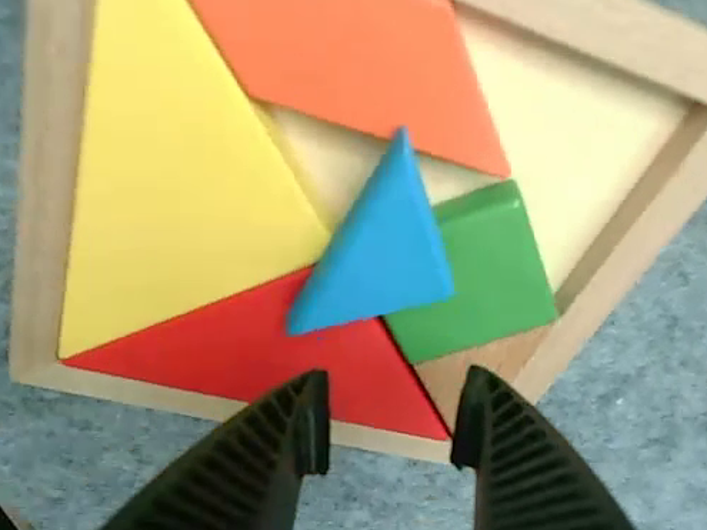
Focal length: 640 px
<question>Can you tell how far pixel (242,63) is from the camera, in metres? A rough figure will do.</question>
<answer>Around 0.10 m.</answer>
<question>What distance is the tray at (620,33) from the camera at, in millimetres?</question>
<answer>103 mm or so.</answer>
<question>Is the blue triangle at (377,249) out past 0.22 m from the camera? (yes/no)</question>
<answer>no</answer>
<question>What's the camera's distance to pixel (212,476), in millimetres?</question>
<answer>Maybe 94 mm.</answer>
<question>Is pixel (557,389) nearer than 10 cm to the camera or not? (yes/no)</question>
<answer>no</answer>
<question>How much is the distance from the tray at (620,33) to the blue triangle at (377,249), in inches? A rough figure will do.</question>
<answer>About 2 in apart.</answer>
